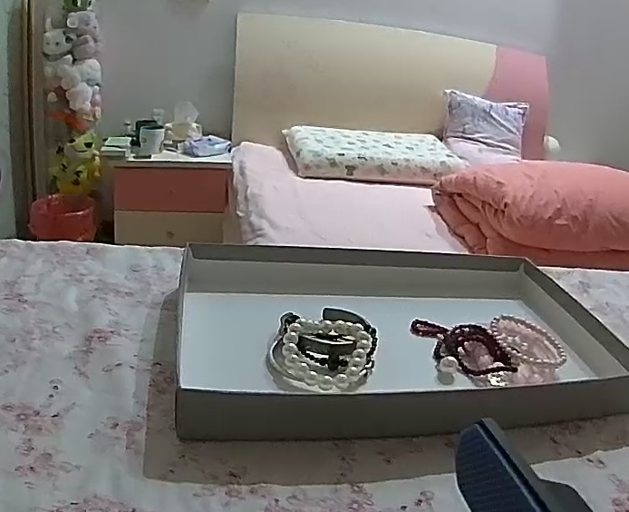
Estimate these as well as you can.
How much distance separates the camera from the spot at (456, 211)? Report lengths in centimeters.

Roughly 170.8 cm from the viewpoint.

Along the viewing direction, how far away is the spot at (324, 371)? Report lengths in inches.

It's 14.4 in away.

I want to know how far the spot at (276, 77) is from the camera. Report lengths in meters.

Estimated at 2.261 m.

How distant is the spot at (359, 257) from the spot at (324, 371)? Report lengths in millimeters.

~156 mm

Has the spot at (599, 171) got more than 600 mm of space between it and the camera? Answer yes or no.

yes

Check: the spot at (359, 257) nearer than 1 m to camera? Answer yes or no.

yes

